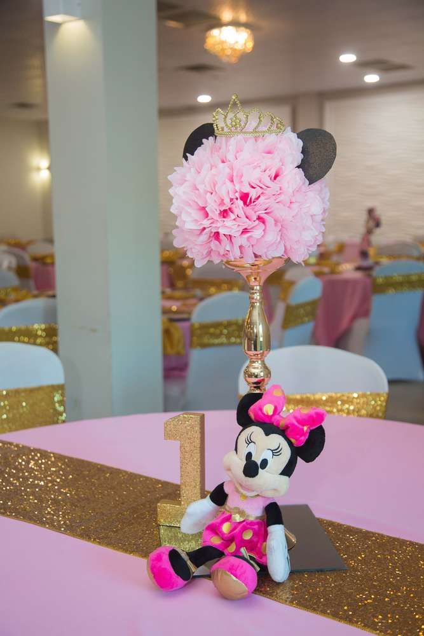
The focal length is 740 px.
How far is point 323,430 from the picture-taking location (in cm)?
106

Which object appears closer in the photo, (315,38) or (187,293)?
(187,293)

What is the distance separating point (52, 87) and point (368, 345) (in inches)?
118

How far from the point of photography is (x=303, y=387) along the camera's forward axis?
2182 mm

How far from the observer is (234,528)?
1053 millimetres

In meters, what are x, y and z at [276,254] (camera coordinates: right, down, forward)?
(0.10, -0.09, 1.09)

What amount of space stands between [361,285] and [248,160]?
4.46 metres

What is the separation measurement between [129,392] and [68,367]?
0.30 m

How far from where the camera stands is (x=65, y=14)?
280 centimetres

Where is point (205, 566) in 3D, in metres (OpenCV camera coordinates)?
(-0.01, 0.37, 1.08)

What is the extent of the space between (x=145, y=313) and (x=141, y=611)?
2.15m

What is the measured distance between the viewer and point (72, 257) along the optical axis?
119 inches

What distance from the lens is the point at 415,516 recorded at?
1.31 metres

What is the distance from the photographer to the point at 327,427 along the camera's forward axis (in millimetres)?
1838

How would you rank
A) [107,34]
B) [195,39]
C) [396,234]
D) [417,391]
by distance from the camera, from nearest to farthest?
[107,34], [417,391], [195,39], [396,234]

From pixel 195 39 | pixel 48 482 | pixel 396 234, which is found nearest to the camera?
pixel 48 482

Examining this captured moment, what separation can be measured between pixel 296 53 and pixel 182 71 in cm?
157

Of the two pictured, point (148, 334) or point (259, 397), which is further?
point (148, 334)

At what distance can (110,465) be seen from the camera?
1564 mm

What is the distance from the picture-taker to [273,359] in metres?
2.17

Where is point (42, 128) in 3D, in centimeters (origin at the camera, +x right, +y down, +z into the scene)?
(-348, -389, 1515)

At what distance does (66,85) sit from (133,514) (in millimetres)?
2109

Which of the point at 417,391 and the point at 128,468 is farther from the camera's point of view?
the point at 417,391
